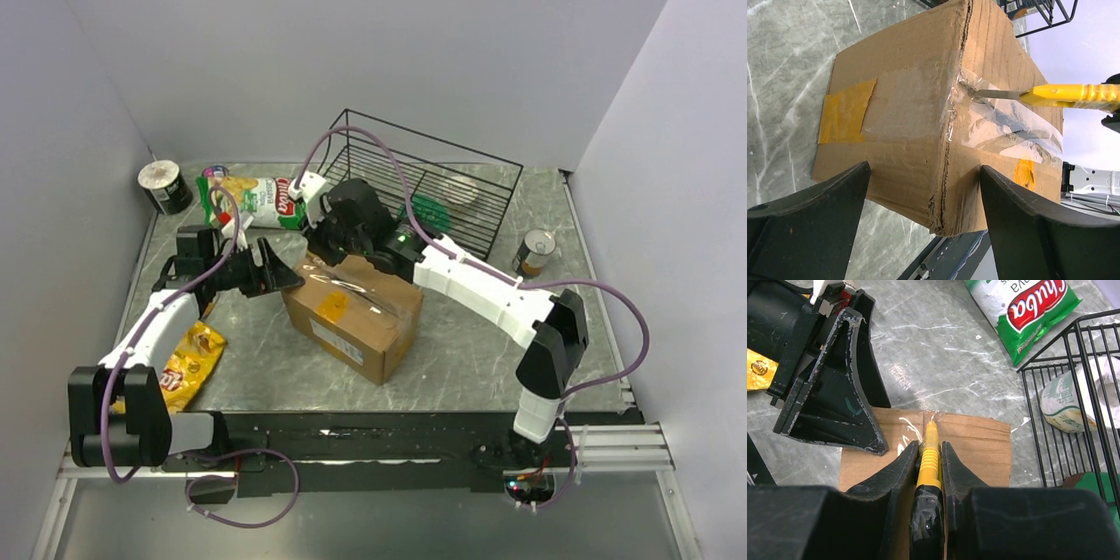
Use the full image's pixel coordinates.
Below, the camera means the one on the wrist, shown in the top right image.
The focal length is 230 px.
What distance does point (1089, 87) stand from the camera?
0.105 m

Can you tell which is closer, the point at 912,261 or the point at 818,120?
the point at 818,120

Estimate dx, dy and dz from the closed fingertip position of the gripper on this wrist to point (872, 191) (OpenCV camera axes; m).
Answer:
(-0.035, 0.017, 0.006)

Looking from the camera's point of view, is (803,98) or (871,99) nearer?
(871,99)

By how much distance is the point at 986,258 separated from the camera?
520 mm

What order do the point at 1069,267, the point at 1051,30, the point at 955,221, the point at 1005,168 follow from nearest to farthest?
1. the point at 1069,267
2. the point at 955,221
3. the point at 1005,168
4. the point at 1051,30

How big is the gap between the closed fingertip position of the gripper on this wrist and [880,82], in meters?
0.075

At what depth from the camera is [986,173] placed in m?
0.132

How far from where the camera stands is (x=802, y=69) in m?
0.231

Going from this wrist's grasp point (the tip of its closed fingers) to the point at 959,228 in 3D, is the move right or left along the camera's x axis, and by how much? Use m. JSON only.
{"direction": "right", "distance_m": 0.021}

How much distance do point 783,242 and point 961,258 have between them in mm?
445

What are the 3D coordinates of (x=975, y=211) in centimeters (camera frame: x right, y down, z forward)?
(2.7, 4.4, 14.5)

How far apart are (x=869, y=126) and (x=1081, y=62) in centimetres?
74.5

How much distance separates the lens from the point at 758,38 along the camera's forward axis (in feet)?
0.668

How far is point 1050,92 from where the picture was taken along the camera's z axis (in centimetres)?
11.1

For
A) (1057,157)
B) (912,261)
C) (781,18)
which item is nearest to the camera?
(781,18)

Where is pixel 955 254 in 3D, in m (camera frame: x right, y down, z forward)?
(0.045, 0.217, 0.435)

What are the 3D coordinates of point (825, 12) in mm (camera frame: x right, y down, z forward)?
(-117, -141, 247)

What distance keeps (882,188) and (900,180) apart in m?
0.019

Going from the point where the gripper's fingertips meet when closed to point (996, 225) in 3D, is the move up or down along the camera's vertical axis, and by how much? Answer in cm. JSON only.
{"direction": "down", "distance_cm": 2.3}

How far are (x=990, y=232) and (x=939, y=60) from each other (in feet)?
0.337

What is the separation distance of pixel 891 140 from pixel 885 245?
0.725 feet

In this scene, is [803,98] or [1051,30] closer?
[803,98]

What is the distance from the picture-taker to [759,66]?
20.4 cm

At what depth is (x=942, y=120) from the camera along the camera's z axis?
125mm

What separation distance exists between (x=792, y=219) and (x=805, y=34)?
228 millimetres

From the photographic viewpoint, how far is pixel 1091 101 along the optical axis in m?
0.107
